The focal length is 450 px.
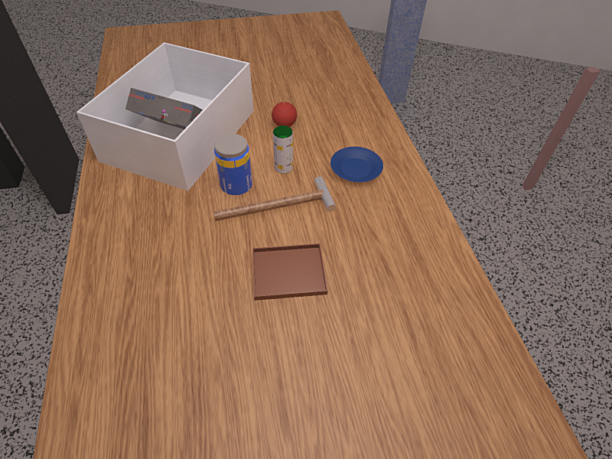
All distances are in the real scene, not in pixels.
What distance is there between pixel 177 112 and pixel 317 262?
0.567 meters

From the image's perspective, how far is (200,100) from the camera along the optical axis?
1.490 m

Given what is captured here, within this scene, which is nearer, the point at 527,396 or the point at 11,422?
the point at 527,396

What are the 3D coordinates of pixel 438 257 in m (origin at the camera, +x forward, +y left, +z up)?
(1.093, -0.325, -0.068)

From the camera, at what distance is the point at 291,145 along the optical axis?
1.211 metres

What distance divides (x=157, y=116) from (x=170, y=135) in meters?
0.137

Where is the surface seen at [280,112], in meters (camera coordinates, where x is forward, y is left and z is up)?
(1.354, 0.078, 0.356)

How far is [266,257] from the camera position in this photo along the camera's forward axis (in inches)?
42.50

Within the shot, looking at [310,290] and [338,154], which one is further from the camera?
[338,154]

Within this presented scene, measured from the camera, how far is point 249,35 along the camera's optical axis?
1.786m

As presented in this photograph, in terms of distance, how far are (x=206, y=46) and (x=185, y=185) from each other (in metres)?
0.786

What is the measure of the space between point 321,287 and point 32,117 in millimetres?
1738

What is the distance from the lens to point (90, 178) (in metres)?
1.247

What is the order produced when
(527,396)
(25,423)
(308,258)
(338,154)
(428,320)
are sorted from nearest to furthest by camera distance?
1. (527,396)
2. (428,320)
3. (308,258)
4. (338,154)
5. (25,423)

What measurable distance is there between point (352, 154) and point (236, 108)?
376 millimetres

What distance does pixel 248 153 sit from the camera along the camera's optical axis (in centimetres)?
113.9

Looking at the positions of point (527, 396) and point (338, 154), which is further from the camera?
point (338, 154)

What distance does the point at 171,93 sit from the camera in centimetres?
151.1

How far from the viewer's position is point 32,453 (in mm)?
1579

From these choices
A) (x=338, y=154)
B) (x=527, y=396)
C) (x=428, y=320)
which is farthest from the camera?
(x=338, y=154)

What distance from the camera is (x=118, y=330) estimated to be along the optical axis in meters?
0.952

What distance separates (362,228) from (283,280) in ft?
0.846

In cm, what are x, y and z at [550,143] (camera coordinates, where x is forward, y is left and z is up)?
(222.1, -121.6, 42.8)
